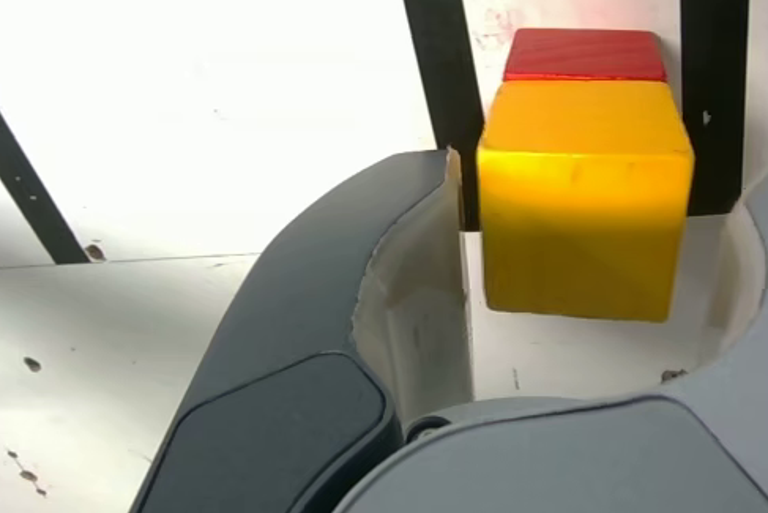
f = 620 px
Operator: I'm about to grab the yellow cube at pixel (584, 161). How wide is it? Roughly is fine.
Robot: 4 centimeters
